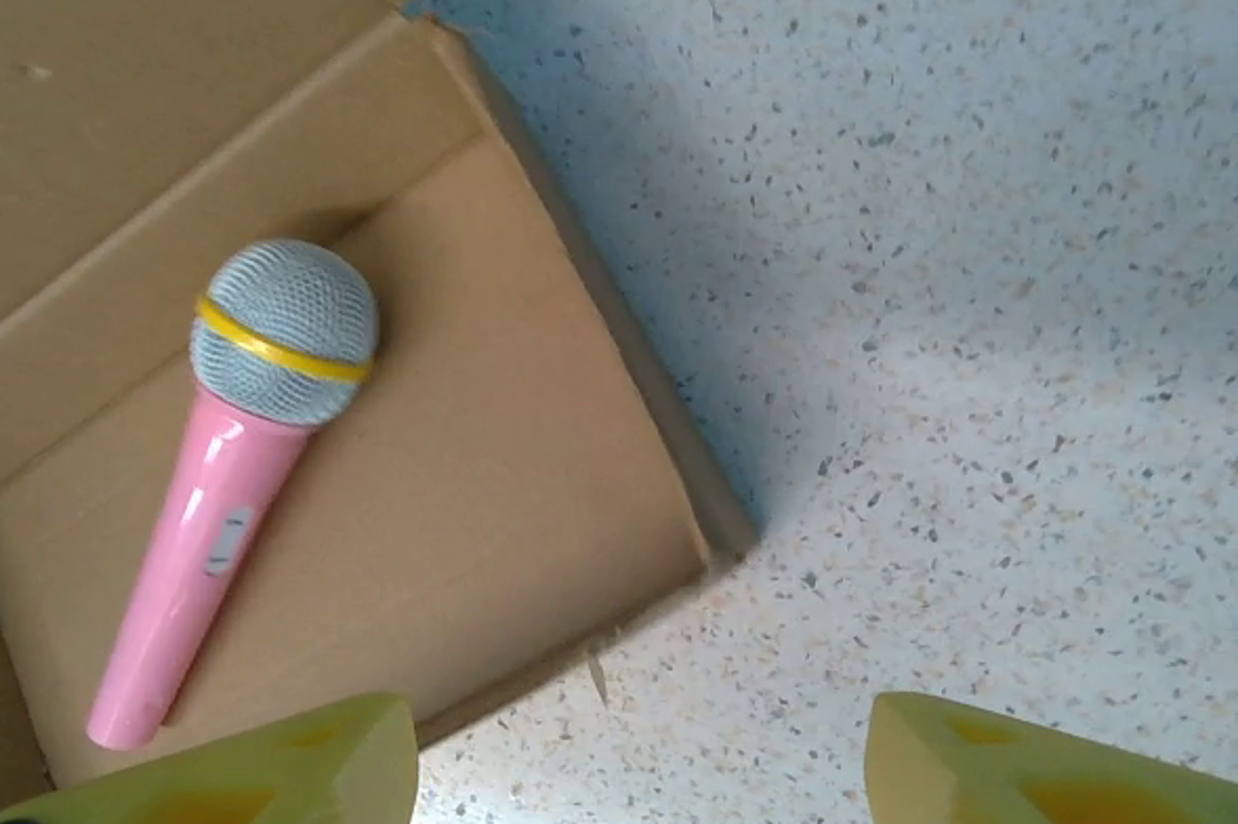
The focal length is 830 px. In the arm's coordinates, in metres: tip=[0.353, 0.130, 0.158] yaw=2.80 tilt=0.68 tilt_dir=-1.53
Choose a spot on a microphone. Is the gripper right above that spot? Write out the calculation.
Microphone: pixel (246, 461)
Spot straight below the gripper: (786, 629)
Offset right in the image ≈ -0.154 m
Offset up in the image ≈ 0.049 m
Image right, in the arm's axes = (cos(yaw), sin(yaw)) = (cos(2.80), sin(2.80)) = (-0.942, 0.335)
Image up, in the arm's axes = (-sin(yaw), cos(yaw)) = (-0.335, -0.942)
Move = offset right * image right + offset up * image up = -0.154 * (-0.942, 0.335) + 0.049 * (-0.335, -0.942) = (0.129, -0.098) m
Goal = tip + move = (0.353, 0.130) + (0.129, -0.098) = (0.482, 0.032) m
Length of the move = sqrt(0.129^2 + (-0.098)^2) = 0.162 m
Lined up (within 0.02 m)? 0.162 >= 0.02, so no
